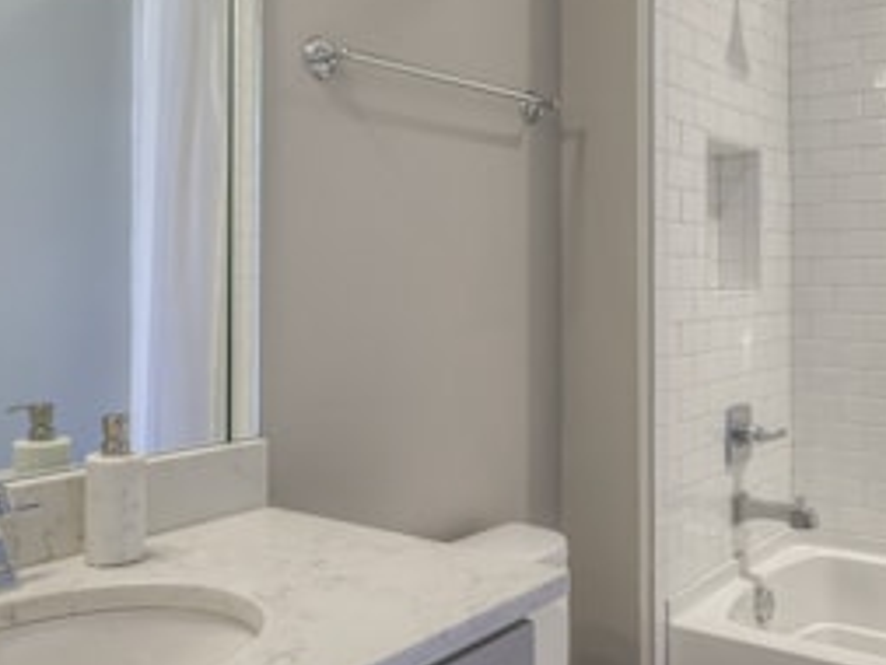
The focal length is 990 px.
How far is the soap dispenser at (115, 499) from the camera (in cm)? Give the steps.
Endpoints: (114, 411), (114, 567)
Real span ≈ 18.6 cm
Span in the image = 567 - 411 = 156 px
Depth = focal length · real span / span in the image = 990 · 18.6 / 156 = 118.0 cm
